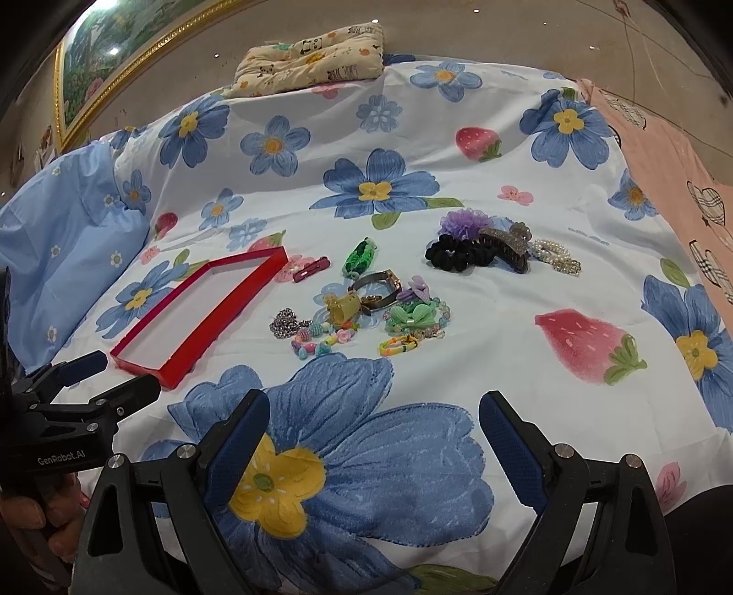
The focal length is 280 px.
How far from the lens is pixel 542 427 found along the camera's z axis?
15.7 centimetres

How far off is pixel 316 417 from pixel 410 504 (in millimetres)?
84

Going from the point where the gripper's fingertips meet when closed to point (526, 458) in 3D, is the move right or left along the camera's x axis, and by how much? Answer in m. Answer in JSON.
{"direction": "right", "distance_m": 0.047}

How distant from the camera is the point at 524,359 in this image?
201mm

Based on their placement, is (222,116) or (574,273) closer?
(574,273)

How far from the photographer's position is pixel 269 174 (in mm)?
626

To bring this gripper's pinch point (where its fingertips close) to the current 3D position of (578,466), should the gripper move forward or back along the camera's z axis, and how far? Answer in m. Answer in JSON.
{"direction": "back", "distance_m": 0.072}

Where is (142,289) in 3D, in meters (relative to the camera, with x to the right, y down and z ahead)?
(-0.556, -0.060, 0.512)

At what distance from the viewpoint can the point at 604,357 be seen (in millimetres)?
179

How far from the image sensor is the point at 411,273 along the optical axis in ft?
1.132

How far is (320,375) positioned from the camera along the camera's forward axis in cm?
21.3

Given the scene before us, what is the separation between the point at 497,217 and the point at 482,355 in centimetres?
31.7

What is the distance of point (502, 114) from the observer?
1.678 feet

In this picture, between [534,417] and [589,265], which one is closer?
[534,417]

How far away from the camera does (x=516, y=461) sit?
0.075 meters

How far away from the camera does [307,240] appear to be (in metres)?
0.484

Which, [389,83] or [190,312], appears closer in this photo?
[190,312]

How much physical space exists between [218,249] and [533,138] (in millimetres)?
804

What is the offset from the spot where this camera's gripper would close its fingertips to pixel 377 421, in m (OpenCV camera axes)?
(0.002, 0.035, 0.052)

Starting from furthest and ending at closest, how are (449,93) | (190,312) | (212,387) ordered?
(449,93)
(190,312)
(212,387)

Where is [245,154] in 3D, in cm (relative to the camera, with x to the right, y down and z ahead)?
(-33.0, -41.5, 59.5)

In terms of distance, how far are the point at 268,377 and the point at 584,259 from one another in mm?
430

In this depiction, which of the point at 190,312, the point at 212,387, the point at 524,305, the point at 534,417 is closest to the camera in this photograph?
the point at 534,417

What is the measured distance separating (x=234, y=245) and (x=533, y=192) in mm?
687

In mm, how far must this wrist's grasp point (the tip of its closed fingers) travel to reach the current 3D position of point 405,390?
68

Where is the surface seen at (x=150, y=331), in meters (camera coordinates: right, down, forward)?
(-0.380, 0.028, 0.374)

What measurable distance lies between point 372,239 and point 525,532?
0.425m
